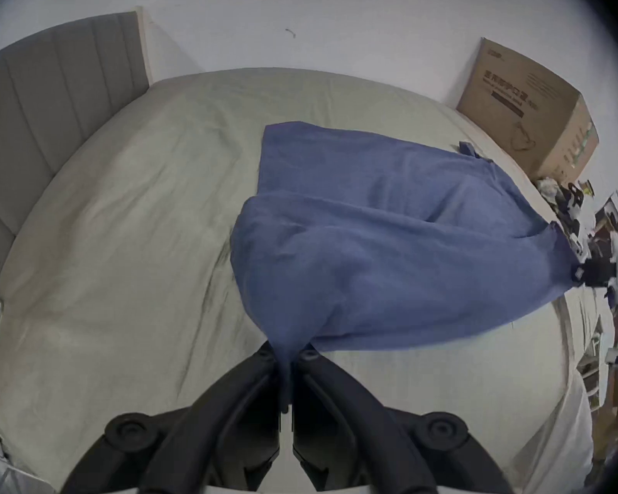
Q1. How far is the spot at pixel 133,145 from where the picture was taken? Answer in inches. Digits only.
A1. 11.0

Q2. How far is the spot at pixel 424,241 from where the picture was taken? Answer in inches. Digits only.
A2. 8.7

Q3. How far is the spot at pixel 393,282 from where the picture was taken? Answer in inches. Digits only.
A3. 7.5

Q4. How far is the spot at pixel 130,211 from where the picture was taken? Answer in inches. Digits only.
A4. 7.8

